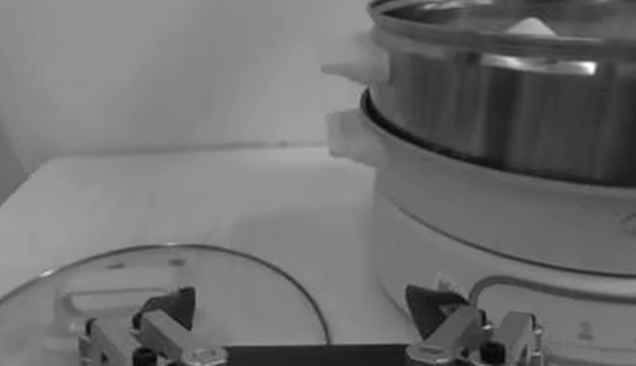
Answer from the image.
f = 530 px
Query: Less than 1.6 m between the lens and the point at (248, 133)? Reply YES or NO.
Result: YES.
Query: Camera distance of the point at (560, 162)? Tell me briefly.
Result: Depth: 0.279 m.
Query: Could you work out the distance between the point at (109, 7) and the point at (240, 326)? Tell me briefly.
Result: Best guess: 0.448 m.
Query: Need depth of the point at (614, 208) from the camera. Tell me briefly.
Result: Approximately 0.283 m.
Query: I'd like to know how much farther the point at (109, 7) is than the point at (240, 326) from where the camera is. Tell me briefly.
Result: The point at (109, 7) is 0.232 m farther back.
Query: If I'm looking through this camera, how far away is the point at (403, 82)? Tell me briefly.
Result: Approximately 0.333 m.
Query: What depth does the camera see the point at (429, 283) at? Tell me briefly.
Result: Estimated at 0.365 m.
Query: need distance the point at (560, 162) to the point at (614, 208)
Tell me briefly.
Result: Just about 0.037 m.
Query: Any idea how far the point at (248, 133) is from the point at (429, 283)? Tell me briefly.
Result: About 0.410 m.
